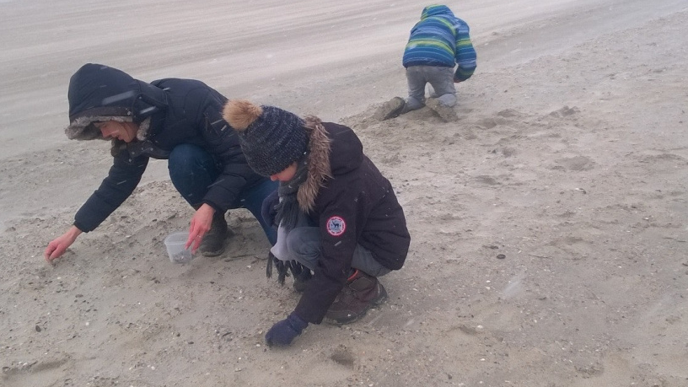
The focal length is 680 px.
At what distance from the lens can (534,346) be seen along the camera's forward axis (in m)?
2.99

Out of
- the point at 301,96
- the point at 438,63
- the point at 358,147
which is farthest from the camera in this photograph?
the point at 301,96

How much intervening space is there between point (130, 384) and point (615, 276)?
94.3 inches

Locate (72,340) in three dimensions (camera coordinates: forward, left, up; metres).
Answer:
(3.42, 1.34, -0.72)

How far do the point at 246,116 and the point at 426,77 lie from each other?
3533 mm

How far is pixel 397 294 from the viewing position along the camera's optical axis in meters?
3.47

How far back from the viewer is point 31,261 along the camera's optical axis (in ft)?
13.8

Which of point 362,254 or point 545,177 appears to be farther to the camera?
point 545,177

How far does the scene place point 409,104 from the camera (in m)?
6.11

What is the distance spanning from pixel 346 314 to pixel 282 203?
0.61 m

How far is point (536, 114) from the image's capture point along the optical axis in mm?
5666

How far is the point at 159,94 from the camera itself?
3.55 m

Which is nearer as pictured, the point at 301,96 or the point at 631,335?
the point at 631,335

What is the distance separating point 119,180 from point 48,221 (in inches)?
46.4

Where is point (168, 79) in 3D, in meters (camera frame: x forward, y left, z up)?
(3.77, 0.97, 0.63)

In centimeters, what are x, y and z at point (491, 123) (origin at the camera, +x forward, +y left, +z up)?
(559, -123, 58)

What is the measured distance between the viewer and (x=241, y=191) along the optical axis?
12.1ft

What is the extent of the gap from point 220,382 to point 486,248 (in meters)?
1.63

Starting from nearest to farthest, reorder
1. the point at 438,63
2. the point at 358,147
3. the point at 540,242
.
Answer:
the point at 358,147 < the point at 540,242 < the point at 438,63

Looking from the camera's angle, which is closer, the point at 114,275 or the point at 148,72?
the point at 114,275

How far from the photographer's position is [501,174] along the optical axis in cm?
467

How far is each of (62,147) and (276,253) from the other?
3.67m

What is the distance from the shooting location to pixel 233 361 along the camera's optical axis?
10.2 ft
